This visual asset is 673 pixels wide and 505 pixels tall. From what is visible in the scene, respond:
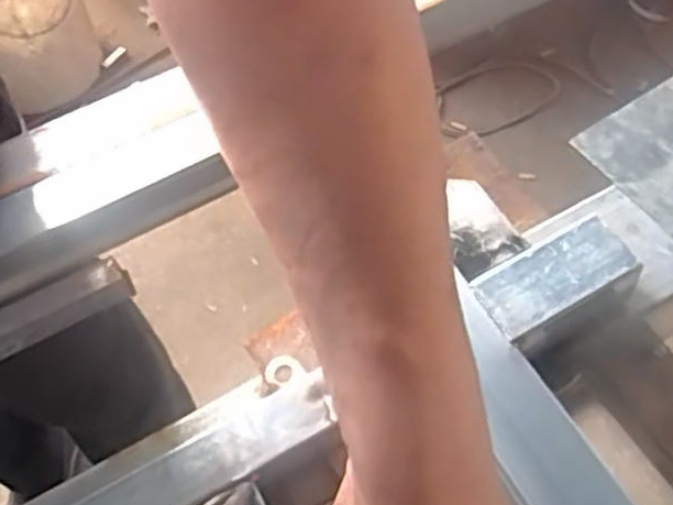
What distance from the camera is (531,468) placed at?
353 mm

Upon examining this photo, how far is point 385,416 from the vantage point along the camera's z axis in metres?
0.252

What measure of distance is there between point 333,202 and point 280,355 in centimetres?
20.0

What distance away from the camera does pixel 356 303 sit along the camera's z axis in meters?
0.250

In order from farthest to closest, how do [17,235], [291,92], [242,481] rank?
[17,235], [242,481], [291,92]

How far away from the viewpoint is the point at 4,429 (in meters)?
0.878

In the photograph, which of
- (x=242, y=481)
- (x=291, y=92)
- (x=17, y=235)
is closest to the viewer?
(x=291, y=92)

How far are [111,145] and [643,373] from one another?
1.175ft

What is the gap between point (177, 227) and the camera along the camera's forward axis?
1.437 m

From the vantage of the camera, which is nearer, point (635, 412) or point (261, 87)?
point (261, 87)

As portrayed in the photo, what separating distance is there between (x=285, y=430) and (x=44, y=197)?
0.206 metres

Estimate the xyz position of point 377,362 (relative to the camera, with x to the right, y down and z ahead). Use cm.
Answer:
(1.3, 3.4, 25.0)

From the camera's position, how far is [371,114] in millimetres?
246

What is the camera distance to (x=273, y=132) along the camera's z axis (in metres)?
0.250

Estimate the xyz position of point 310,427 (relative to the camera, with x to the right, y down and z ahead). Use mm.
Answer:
(-12, 83, 379)

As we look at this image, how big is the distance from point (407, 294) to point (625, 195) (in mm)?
273

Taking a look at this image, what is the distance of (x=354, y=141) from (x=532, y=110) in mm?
1320

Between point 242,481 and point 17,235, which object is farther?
point 17,235

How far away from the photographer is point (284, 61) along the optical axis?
240 mm

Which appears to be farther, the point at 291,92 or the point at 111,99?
the point at 111,99

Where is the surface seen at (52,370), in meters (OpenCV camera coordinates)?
(-0.322, 0.132, 0.904)

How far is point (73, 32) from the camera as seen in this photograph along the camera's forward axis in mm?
1617

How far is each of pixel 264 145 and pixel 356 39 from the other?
4.6cm
